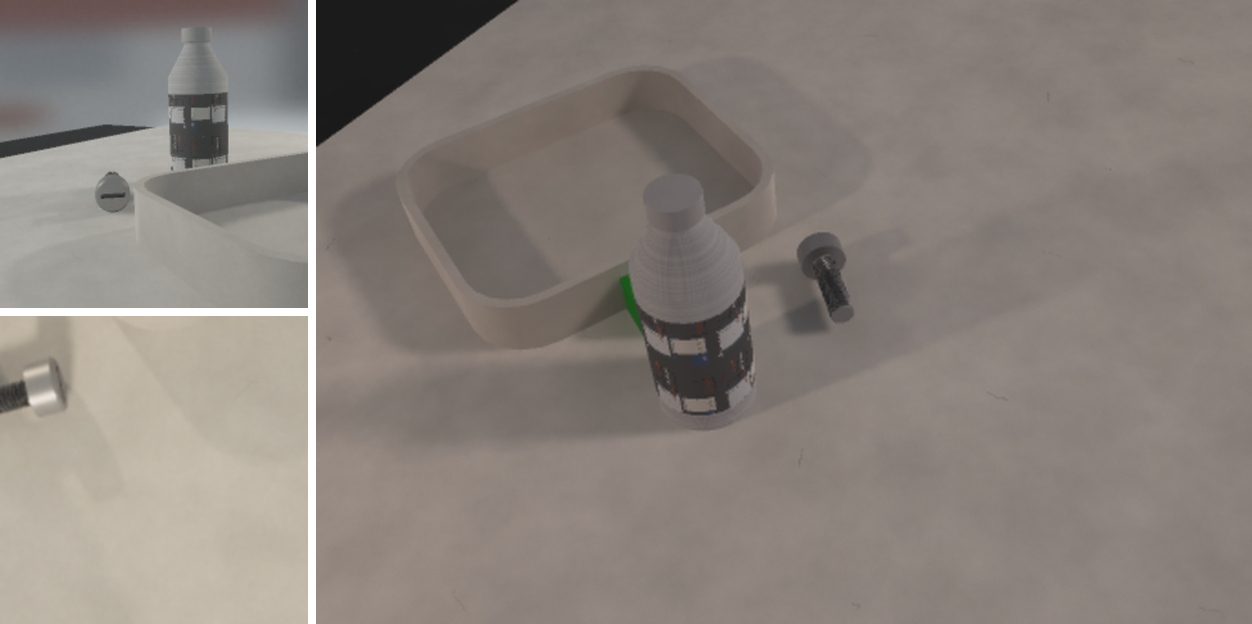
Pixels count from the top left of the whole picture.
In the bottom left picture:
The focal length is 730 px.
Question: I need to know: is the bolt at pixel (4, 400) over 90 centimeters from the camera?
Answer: No

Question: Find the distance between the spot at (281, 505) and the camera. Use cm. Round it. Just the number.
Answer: 40

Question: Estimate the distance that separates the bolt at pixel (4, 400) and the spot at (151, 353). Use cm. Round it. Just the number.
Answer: 8

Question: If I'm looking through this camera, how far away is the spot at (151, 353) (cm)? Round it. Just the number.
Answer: 41

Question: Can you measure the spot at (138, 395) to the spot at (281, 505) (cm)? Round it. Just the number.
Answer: 10

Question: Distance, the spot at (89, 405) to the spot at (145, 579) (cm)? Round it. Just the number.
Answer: 10

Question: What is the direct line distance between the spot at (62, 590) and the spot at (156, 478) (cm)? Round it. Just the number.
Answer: 8

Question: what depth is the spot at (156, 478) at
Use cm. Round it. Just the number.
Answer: 41

